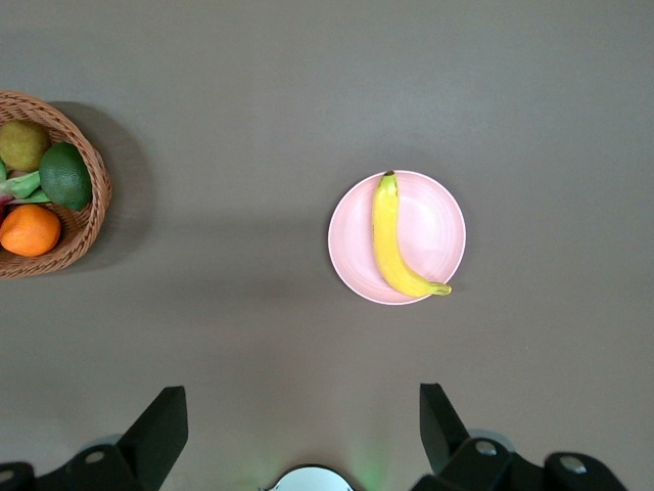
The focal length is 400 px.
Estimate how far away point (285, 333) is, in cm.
64.1
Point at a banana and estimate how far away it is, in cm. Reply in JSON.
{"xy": [401, 276], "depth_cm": 58.2}
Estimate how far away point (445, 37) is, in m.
0.535
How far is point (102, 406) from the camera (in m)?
0.681
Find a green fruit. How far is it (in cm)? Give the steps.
Location: (64, 176)
Endpoints: (50, 147), (78, 210)
Apparent size = √((78 − 50)² + (210 − 147)²) = 69 px
True size ≈ 8.8 cm
Depth = focal length × true size / apparent size = 400 × 8.8 / 69 = 51.0 cm
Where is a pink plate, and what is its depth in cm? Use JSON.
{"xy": [430, 224], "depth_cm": 59.0}
